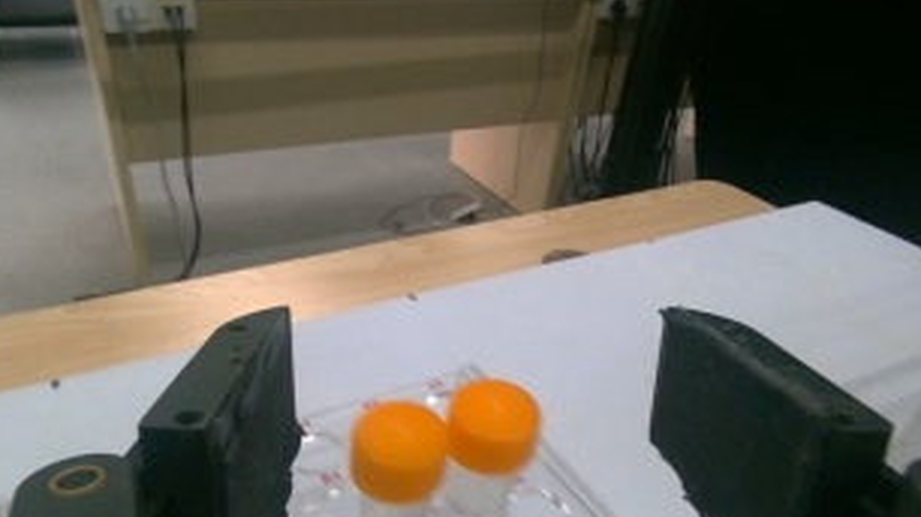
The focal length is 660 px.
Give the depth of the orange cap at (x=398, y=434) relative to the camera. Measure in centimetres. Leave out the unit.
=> 13.6
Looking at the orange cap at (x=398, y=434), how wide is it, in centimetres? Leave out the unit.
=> 1.9
